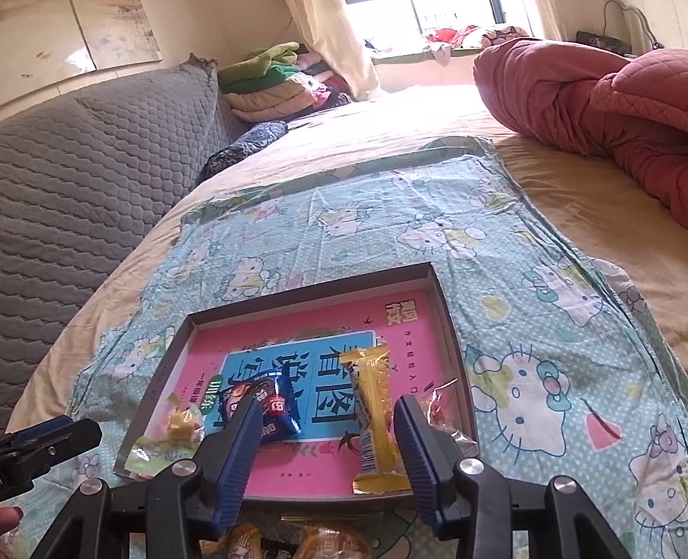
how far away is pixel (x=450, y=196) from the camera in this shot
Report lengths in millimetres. 502 mm
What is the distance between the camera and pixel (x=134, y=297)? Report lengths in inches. 21.0 in
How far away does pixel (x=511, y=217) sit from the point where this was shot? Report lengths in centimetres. 42.1 cm
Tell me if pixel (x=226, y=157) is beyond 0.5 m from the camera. yes
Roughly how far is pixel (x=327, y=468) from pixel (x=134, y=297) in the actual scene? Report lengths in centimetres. 51.5 cm
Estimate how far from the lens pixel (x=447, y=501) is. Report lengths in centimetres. 6.0 cm
